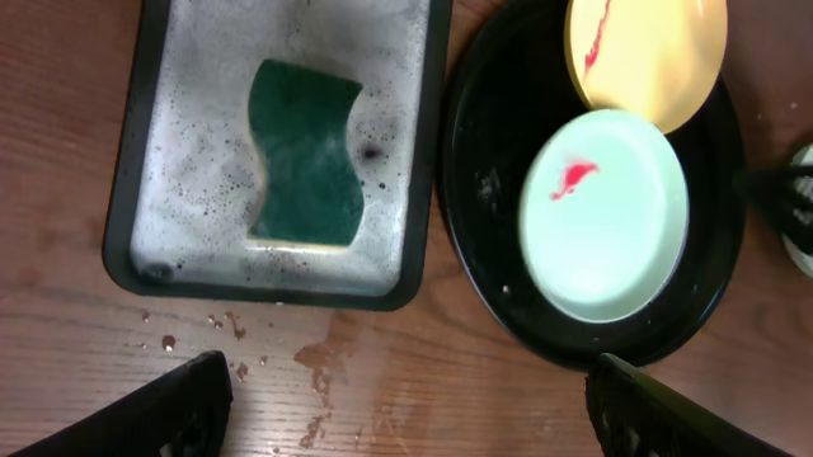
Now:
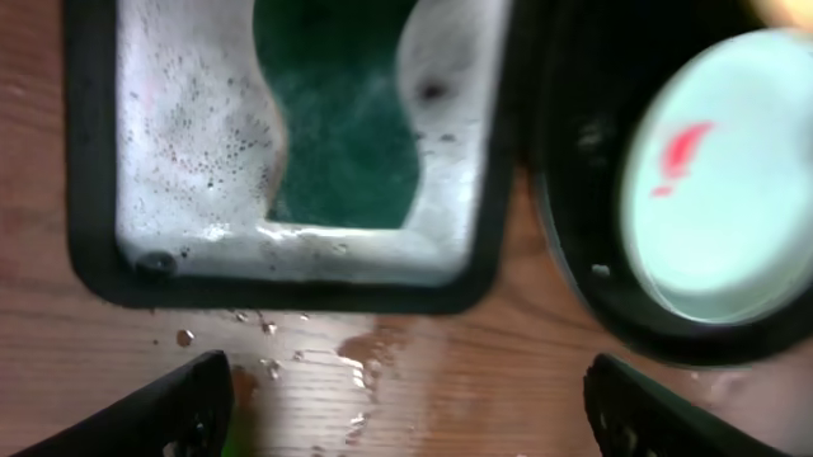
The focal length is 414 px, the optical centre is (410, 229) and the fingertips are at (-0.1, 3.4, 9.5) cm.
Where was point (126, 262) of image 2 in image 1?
[135, 268]
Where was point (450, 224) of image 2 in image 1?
[385, 248]
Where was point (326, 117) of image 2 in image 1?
[296, 165]
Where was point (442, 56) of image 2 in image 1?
[376, 131]
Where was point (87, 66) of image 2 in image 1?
[134, 126]
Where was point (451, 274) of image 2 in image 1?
[387, 286]
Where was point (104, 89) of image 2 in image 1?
[141, 142]
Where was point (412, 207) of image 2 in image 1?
[357, 234]
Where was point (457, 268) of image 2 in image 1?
[392, 282]
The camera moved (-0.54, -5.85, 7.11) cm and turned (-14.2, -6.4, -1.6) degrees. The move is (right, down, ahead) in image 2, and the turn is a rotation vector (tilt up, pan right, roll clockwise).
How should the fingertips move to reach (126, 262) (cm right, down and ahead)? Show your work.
Same point in image 1: (135, 268)
Lens distortion: small
Without the rotation = (135, 268) rotated by (14.2, 6.4, 1.6) degrees = (196, 159)
Parallax in y = 159 - 262 = -103 px
Pixels from centre = 159 - 229 = -70 px
Depth = (focal length * move down - pixels from centre * move ahead) / parallax = (414 * (-5.85) - (-70) * 7.11) / (-103) = (-2421.9 - (-497.7)) / (-103) = -1924.2 / (-103) = 18.7 cm
Right of the camera = (x - centre x) * depth / focal length = (126 - 410) * 18.7 / 414 = -12.8 cm
Down from the camera = (y - centre y) * depth / focal length = (262 - 229) * 18.7 / 414 = 1.5 cm
From the fingertips = (right, down, depth) - fingertips = (-12.8, 1.5, 18.7) - (-0.1, 3.4, 9.5) = (-12.7, -1.9, 9.2) cm
Between the fingers? no
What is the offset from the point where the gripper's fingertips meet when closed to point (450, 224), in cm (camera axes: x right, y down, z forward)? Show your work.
Same point in image 1: (385, 248)
Lens distortion: small
Without the rotation = (385, 248) rotated by (14.2, 6.4, 1.6) degrees = (432, 144)
Parallax in y = 144 - 224 = -80 px
Pixels from centre = 144 - 229 = -85 px
Depth = (focal length * move down - pixels from centre * move ahead) / parallax = (414 * (-5.85) - (-85) * 7.11) / (-80) = (-2421.9 - (-604.35)) / (-80) = -1817.55 / (-80) = 22.7 cm
Right of the camera = (x - centre x) * depth / focal length = (450 - 410) * 22.7 / 414 = 2.2 cm
Down from the camera = (y - centre y) * depth / focal length = (224 - 229) * 22.7 / 414 = -0.3 cm
From the fingertips = (right, down, depth) - fingertips = (2.2, -0.3, 22.7) - (-0.1, 3.4, 9.5) = (2.3, -3.7, 13.2) cm
Between the fingers? no
